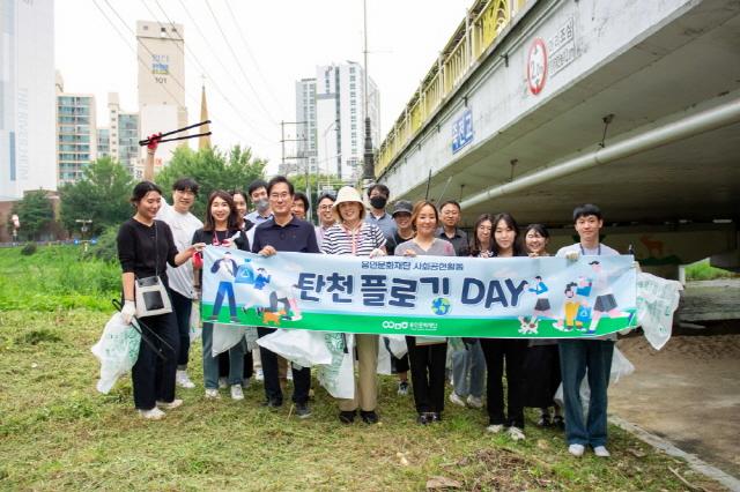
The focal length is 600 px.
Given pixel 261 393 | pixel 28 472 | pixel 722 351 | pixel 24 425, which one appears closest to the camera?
pixel 28 472

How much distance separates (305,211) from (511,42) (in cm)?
304

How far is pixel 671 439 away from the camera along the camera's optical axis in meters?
5.12

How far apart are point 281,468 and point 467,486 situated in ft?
3.69

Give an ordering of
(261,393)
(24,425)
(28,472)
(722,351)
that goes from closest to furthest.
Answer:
(28,472)
(24,425)
(261,393)
(722,351)

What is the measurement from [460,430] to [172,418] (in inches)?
84.4

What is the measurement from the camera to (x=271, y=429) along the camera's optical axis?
4254 millimetres

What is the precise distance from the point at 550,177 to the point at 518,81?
46.1 inches

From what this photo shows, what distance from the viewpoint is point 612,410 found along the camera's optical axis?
610 centimetres

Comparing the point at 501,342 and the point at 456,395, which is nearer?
the point at 501,342

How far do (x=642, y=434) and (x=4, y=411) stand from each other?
16.8 ft

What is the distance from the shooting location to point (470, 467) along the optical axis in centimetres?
366

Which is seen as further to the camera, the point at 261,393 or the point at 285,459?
the point at 261,393

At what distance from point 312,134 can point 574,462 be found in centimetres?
6349

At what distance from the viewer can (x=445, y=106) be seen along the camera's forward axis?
988cm

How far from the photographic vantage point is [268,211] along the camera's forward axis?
586 centimetres

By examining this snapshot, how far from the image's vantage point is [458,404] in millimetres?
5070

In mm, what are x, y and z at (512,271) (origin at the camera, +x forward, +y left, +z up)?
(4414, -1053, -192)

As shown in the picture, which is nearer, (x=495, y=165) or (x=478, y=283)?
(x=478, y=283)

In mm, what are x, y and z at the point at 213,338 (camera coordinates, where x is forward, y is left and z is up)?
(4812, 1259, -748)

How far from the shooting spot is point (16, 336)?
7402 mm

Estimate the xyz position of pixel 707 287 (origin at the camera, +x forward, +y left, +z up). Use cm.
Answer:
(2038, -1147, -140)

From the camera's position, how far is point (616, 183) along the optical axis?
30.6 feet
